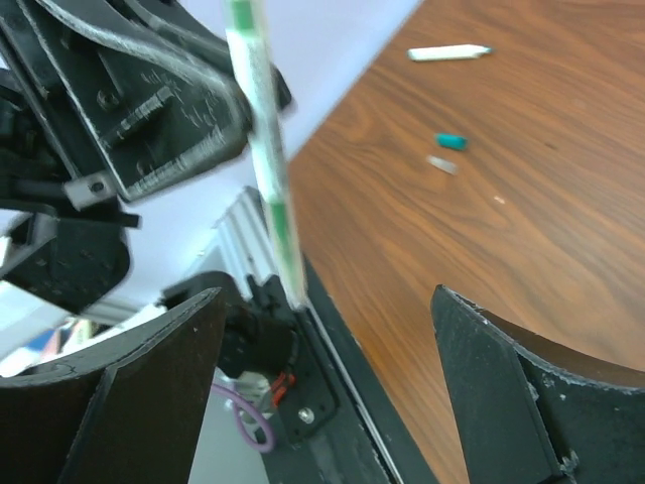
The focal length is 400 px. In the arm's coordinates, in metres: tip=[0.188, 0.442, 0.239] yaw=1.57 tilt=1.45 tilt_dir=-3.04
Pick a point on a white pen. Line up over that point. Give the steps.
White pen: at (448, 52)
Going straight down, the gripper lands at: (520, 387)
Gap right in the image: about 0.016 m (as if seen from straight overhead; perspective puts the point's pixel left of the landing spot)
Gap up in the image: about 0.363 m
Image right, in the arm's axes = (cos(yaw), sin(yaw)) = (cos(1.57), sin(1.57)) = (0.001, 1.000)
Image up, in the arm's axes = (-sin(yaw), cos(yaw)) = (-1.000, 0.001)
Move = gap right * image right + gap up * image up = 0.016 * (0.001, 1.000) + 0.363 * (-1.000, 0.001) = (-0.363, 0.016) m
New position = tip + move = (0.188, 0.442) + (-0.363, 0.016) = (-0.175, 0.458) m
Length of the move = sqrt((-0.363)^2 + 0.016^2) = 0.363 m
Lined up already (within 0.02 m)? 0.363 >= 0.02, so no
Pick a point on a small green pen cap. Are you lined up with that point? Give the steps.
Small green pen cap: at (446, 140)
Going straight down, the gripper lands at: (520, 387)
Gap right in the image: about -0.009 m
Gap up in the image: about 0.243 m
Image right, in the arm's axes = (cos(yaw), sin(yaw)) = (cos(1.57), sin(1.57)) = (0.001, 1.000)
Image up, in the arm's axes = (-sin(yaw), cos(yaw)) = (-1.000, 0.001)
Move = gap right * image right + gap up * image up = -0.009 * (0.001, 1.000) + 0.243 * (-1.000, 0.001) = (-0.243, -0.009) m
New position = tip + move = (0.188, 0.442) + (-0.243, -0.009) = (-0.055, 0.433) m
Length of the move = sqrt((-0.243)^2 + (-0.009)^2) = 0.243 m
Lined up (within 0.02 m)? 0.243 >= 0.02, so no
